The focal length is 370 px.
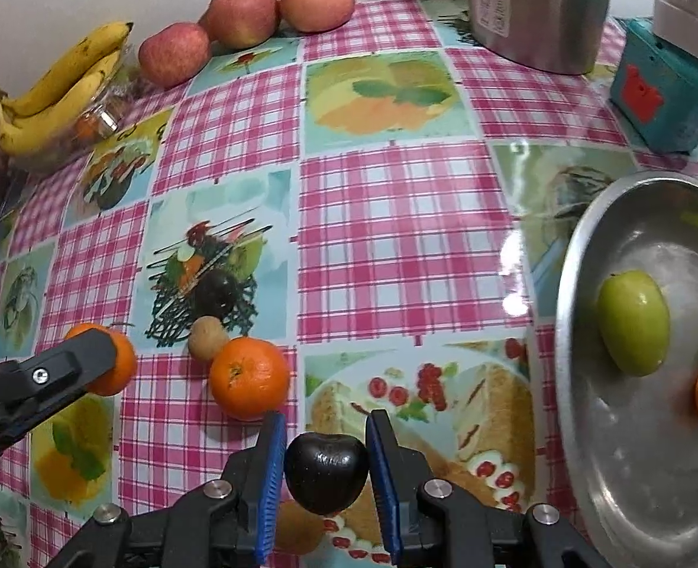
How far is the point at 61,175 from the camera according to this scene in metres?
0.31

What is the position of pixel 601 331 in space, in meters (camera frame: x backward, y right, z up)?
(-0.147, 0.125, -0.019)

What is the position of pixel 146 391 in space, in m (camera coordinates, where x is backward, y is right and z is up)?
(-0.191, -0.124, -0.063)

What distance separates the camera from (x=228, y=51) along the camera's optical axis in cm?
32.9

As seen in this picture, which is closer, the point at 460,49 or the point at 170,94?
the point at 460,49

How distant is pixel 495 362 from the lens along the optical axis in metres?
0.16

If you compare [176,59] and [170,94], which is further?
[170,94]

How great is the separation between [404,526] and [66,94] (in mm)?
456

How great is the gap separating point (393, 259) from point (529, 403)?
102mm

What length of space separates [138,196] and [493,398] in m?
0.29

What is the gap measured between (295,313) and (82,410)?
0.17 metres

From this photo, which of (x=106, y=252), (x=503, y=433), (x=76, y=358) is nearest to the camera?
(x=76, y=358)

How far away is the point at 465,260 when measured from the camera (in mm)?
186

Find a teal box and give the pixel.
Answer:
(669, 92)

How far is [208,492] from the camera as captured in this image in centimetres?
6.8

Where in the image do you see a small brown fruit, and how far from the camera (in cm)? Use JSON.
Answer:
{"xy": [207, 337], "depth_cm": 17.3}

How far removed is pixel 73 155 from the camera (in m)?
0.32

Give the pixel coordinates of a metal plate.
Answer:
[678, 228]

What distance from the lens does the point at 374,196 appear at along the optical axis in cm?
21.1

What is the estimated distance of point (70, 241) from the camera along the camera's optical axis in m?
0.26
